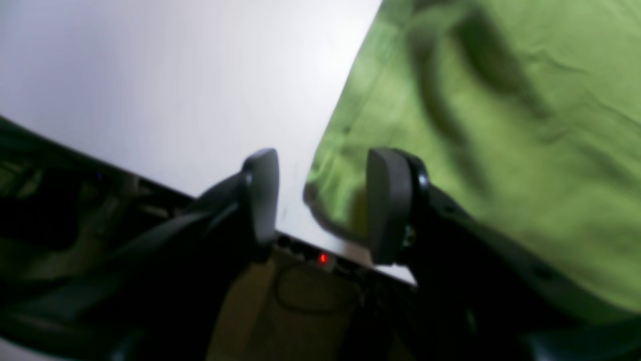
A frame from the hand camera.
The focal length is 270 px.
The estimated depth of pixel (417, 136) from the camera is 15.3 centimetres.
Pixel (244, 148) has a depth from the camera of 15.1 centimetres.
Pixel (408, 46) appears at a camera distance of 15.7 centimetres.
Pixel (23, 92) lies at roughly 15.9 centimetres from the camera.
